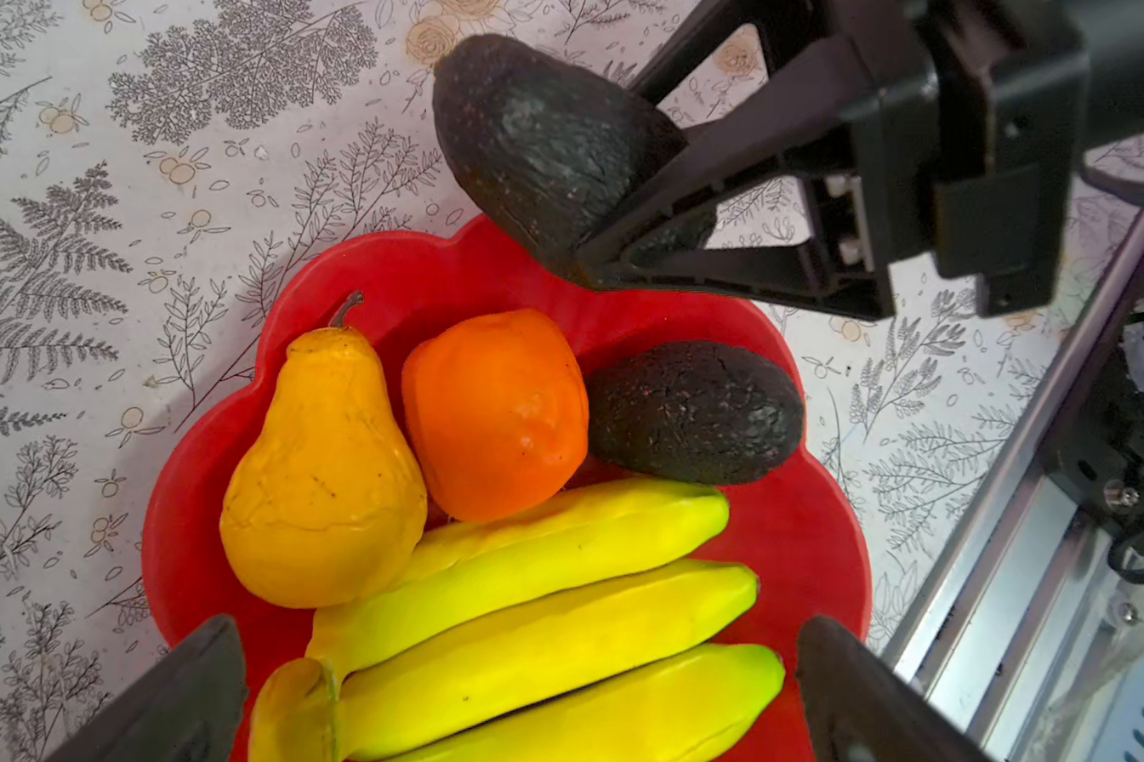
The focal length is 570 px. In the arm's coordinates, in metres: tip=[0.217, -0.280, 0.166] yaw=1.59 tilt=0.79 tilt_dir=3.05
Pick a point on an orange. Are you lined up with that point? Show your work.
Orange: at (494, 393)
Going straight down, the gripper lands at: (489, 573)
Error right in the picture ~ -0.001 m
Error up in the picture ~ 0.056 m
Picture right, in the arm's axes = (cos(yaw), sin(yaw)) = (cos(1.59), sin(1.59)) = (-0.019, 1.000)
Picture up, in the arm's axes = (-sin(yaw), cos(yaw)) = (-1.000, -0.019)
Move = error right * picture right + error up * picture up = -0.001 * (-0.019, 1.000) + 0.056 * (-1.000, -0.019) = (-0.056, -0.002) m
New position = tip + move = (0.217, -0.280) + (-0.056, -0.002) = (0.161, -0.282) m
Length of the move = sqrt((-0.056)**2 + (-0.002)**2) = 0.056 m
Lined up (within 0.02 m)? 0.056 >= 0.02, so no
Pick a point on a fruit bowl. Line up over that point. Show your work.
Fruit bowl: at (426, 280)
Going straight down, the gripper lands at: (489, 573)
Error right in the picture ~ -0.028 m
Error up in the picture ~ 0.104 m
Picture right, in the arm's axes = (cos(yaw), sin(yaw)) = (cos(1.59), sin(1.59)) = (-0.019, 1.000)
Picture up, in the arm's axes = (-sin(yaw), cos(yaw)) = (-1.000, -0.019)
Move = error right * picture right + error up * picture up = -0.028 * (-0.019, 1.000) + 0.104 * (-1.000, -0.019) = (-0.103, -0.030) m
New position = tip + move = (0.217, -0.280) + (-0.103, -0.030) = (0.114, -0.310) m
Length of the move = sqrt((-0.103)**2 + (-0.030)**2) = 0.107 m
Lined up before the move (within 0.02 m)? 0.107 >= 0.02, so no
